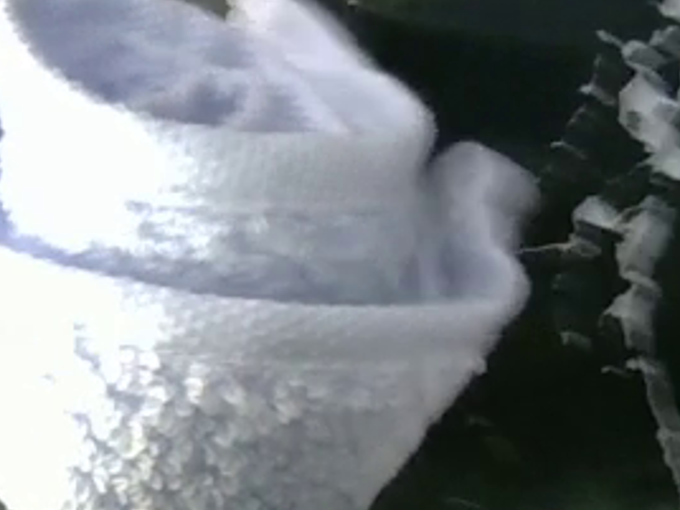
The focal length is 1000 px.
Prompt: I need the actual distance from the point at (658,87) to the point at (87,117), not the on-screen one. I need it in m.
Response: About 0.057 m

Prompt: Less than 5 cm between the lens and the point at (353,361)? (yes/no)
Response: No

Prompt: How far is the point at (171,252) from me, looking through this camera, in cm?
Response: About 8.9 cm

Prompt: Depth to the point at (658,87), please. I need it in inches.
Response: About 4.2 in

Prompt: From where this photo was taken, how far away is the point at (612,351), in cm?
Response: About 11.9 cm

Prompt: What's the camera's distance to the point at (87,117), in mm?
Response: About 90 mm

